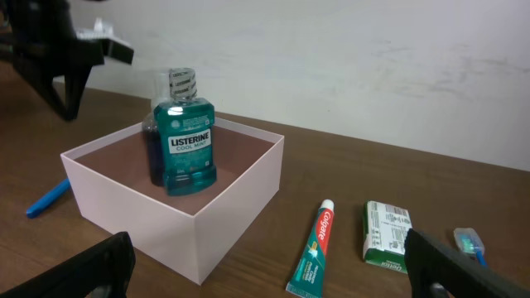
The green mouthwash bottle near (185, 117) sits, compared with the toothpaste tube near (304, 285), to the left in the photo.
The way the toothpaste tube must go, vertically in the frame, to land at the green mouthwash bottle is up.
